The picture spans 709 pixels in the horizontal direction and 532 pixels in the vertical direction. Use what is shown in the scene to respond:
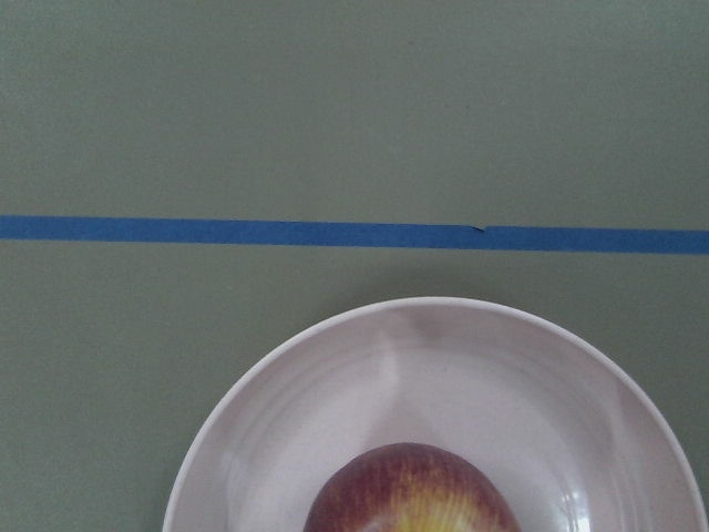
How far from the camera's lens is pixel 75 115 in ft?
0.71

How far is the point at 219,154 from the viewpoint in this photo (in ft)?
0.71

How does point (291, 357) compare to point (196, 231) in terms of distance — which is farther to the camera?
point (196, 231)

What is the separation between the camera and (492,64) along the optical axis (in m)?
0.22

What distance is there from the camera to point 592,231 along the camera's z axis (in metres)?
0.22

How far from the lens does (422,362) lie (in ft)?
0.68

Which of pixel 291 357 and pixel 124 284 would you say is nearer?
pixel 291 357

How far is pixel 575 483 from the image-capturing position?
205mm

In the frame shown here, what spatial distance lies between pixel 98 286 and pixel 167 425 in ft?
0.21

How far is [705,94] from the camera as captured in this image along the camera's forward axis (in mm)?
217

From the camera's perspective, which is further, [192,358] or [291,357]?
[192,358]

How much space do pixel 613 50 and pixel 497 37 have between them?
4.9cm

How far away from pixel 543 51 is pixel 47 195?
21.9cm

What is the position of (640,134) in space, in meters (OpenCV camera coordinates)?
(0.121, -0.056, 0.217)

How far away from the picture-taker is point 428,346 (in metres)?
0.20

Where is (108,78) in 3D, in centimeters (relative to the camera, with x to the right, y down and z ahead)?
(-10.5, -8.1, 21.8)

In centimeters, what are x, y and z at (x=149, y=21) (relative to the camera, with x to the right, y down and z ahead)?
(-8.8, -10.5, 21.9)

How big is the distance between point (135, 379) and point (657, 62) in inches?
10.15

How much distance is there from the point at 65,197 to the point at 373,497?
0.569 feet

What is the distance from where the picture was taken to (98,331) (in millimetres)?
216

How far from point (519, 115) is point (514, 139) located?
1.0 centimetres
